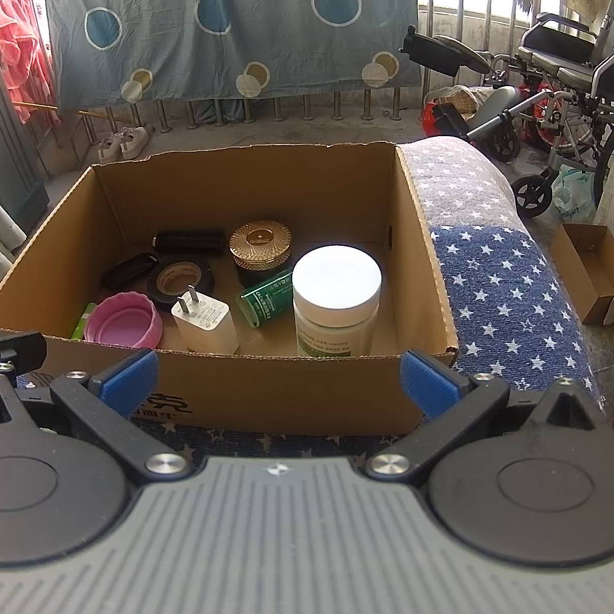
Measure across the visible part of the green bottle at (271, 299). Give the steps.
Physical size: about 3.3 cm
Edges: (262, 282), (279, 315)
Size in pixels = sqrt((279 - 262)^2 + (315 - 282)^2) = 37 px
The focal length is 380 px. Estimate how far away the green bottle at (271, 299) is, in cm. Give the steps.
Distance from the camera = focal length * physical size / size in pixels = 380 * 3.3 / 37 = 33.9 cm
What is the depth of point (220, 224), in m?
0.390
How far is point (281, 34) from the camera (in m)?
1.510
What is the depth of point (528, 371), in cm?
27.1
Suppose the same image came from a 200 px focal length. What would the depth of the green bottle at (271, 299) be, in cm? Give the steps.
Distance from the camera = focal length * physical size / size in pixels = 200 * 3.3 / 37 = 17.8 cm
